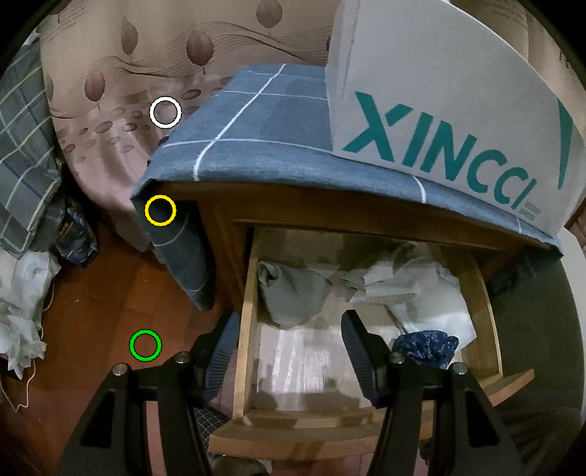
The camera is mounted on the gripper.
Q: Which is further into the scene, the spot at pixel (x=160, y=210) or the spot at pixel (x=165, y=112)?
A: The spot at pixel (x=165, y=112) sits farther back.
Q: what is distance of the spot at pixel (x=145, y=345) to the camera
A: Somewhere near 46.5 centimetres.
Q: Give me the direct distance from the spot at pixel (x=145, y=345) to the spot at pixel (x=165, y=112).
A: It comes to 55.9 centimetres.
